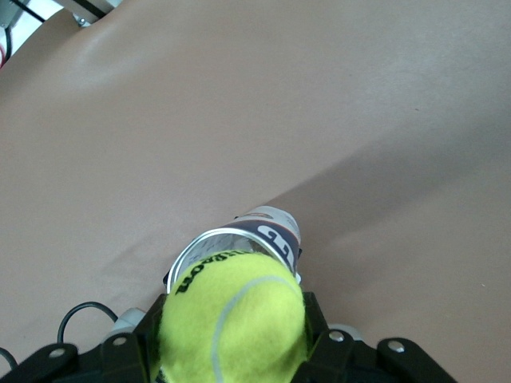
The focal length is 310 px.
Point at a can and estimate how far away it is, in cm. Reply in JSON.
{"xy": [268, 227], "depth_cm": 25.6}
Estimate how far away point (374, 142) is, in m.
0.35
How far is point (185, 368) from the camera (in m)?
0.12
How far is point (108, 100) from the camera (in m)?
0.40
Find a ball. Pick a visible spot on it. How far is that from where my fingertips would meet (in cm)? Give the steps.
Where the fingertips would meet: at (237, 305), depth ≈ 16.4 cm
Ball: at (233, 325), depth ≈ 11.9 cm
Ahead = object depth − fingertip depth = 11.9 − 16.4 = -4.5 cm
Right of the fingertips ≈ 0.2 cm
Down from the fingertips ≈ -0.9 cm
Distance = √(ahead² + right² + down²) = √((-4.5)² + 0.2² + (-0.9)²) = 4.6 cm
